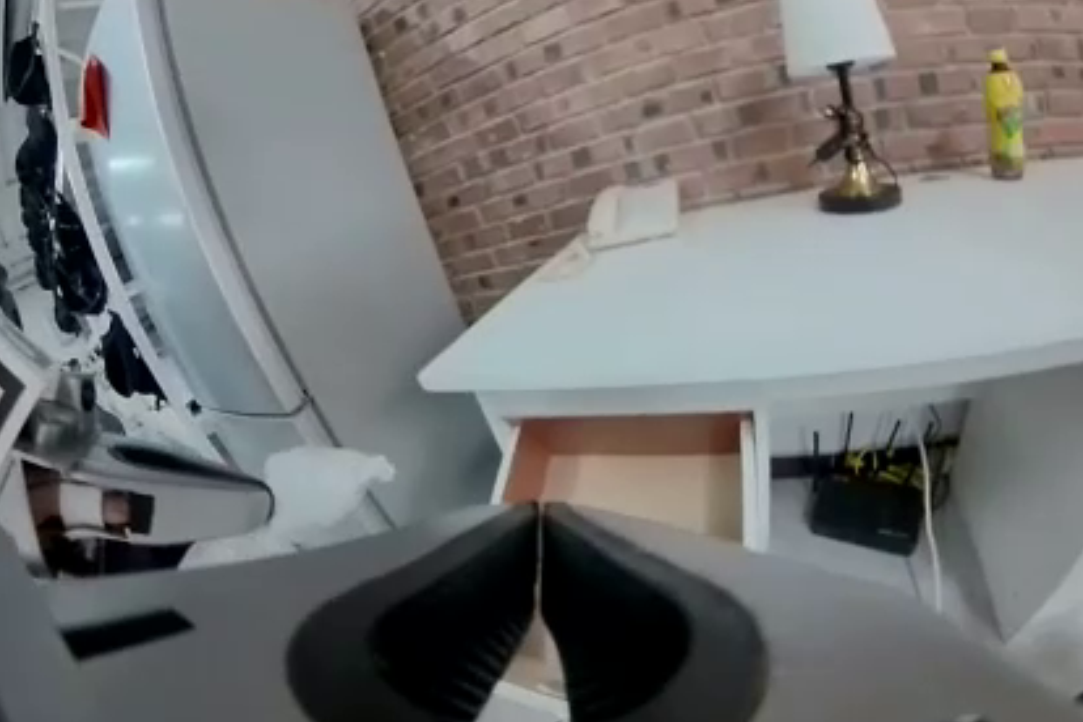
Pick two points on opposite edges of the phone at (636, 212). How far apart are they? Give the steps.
Physical size ≈ 17.4 cm
Edge pixels: (586, 221), (679, 206)
Size in the image = √((679 − 586)² + (221 − 206)²) = 94 px
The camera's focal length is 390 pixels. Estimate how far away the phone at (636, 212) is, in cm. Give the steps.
Distance from the camera = focal length × physical size / size in the image = 390 × 17.4 / 94 = 72.2 cm
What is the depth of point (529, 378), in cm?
36.3
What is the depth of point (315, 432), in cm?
63.3
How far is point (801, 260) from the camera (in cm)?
41.4
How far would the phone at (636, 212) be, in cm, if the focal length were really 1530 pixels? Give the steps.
Distance from the camera = focal length × physical size / size in the image = 1530 × 17.4 / 94 = 283.2 cm
